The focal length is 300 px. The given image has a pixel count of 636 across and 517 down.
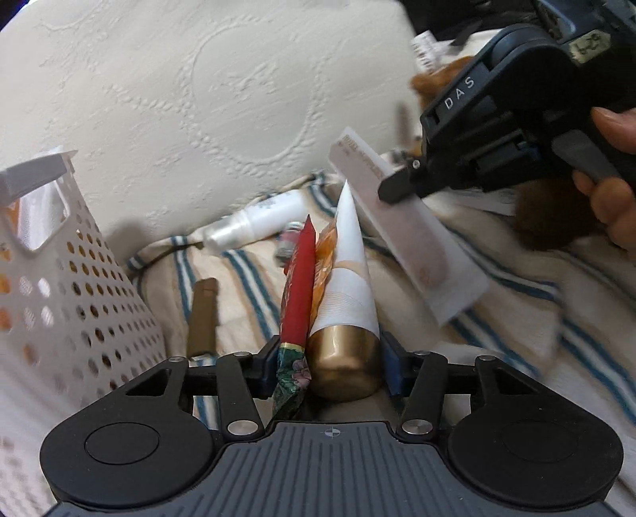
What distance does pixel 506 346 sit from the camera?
0.423 feet

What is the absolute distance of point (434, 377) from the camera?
0.085 meters

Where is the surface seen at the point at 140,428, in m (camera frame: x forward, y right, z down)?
(0.048, -0.041, 0.035)

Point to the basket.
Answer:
(72, 294)

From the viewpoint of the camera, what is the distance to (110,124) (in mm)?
211

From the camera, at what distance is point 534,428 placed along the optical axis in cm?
4.6

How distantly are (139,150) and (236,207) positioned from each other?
0.402 ft

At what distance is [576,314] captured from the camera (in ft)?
0.412

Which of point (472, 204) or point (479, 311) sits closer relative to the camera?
point (479, 311)

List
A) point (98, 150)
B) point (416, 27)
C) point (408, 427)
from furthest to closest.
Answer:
1. point (416, 27)
2. point (98, 150)
3. point (408, 427)

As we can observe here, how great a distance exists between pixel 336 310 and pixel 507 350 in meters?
0.090

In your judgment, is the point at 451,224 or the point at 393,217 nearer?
the point at 393,217

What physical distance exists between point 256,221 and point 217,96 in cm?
13.8

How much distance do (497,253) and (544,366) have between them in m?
0.107

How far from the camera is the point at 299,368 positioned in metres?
0.120

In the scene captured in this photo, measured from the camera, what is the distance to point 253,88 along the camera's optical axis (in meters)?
0.257

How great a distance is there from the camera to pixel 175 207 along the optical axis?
26.9cm

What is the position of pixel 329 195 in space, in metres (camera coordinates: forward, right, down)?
(0.301, 0.002, -0.075)
